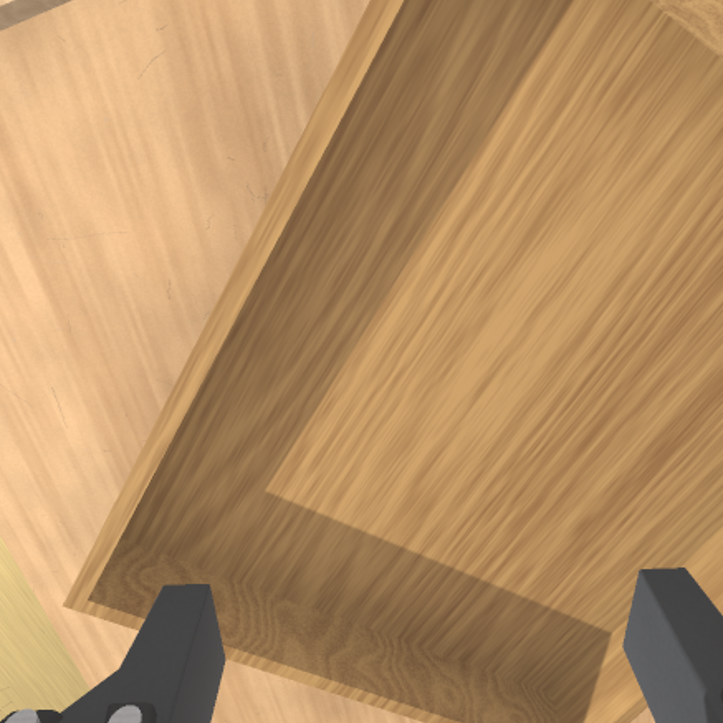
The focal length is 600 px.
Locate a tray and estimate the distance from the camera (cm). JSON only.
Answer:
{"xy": [515, 331], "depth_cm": 21.4}

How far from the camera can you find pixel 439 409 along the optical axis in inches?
8.96

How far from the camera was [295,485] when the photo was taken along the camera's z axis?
241 millimetres

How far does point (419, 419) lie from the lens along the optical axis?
22.9 centimetres

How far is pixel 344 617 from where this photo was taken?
0.276 metres

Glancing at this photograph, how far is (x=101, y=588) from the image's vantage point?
227 mm

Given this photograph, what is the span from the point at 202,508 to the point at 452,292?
0.133m

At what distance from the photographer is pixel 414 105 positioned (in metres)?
0.179

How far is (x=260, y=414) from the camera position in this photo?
0.226 metres

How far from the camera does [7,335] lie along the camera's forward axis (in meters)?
0.211

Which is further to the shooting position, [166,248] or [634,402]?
[634,402]

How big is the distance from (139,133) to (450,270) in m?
0.107

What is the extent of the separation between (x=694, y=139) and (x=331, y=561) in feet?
0.690

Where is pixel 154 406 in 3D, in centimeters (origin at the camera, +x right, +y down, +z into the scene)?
(-7.7, 1.7, 22.6)

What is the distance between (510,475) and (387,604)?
3.38 inches

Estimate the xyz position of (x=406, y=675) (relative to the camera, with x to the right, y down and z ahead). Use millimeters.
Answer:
(20, 139, 268)
